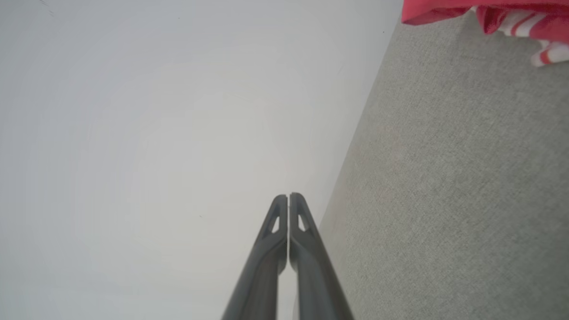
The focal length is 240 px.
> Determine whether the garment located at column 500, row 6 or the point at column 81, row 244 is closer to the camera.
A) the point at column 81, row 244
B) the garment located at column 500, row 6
B
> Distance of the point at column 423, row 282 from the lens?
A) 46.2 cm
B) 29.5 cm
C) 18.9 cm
C
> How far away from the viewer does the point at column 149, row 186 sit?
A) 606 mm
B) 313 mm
A
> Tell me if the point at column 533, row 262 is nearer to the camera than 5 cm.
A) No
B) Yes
A
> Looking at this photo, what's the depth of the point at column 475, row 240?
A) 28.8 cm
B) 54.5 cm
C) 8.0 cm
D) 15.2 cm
D
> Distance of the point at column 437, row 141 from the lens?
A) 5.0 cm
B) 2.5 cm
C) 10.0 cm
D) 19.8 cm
D
